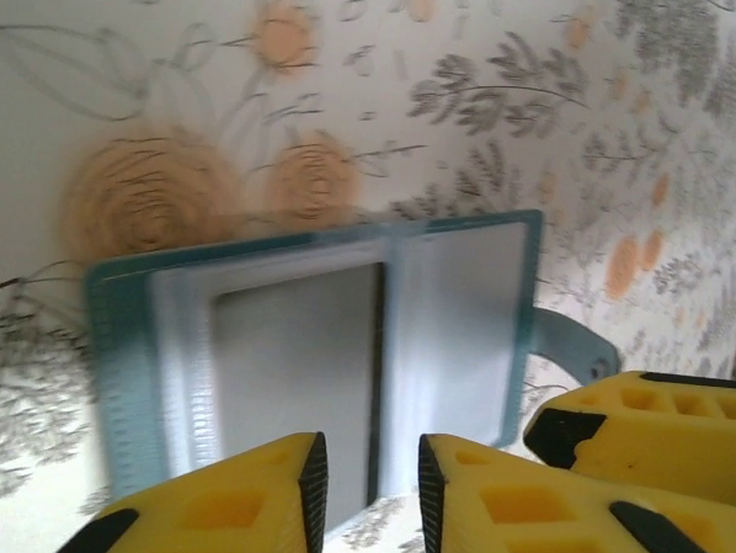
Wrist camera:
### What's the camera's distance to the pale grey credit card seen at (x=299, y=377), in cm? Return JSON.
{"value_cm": 13.1}

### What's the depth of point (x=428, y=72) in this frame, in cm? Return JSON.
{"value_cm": 15.0}

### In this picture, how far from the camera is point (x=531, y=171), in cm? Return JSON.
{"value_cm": 19.8}

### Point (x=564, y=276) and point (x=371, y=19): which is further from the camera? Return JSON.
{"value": "point (x=564, y=276)"}

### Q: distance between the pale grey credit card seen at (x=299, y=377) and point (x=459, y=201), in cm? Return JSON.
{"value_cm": 8.7}

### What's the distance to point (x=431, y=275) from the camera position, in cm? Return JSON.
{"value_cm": 15.7}

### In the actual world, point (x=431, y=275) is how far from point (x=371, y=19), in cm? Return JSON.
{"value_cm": 7.7}

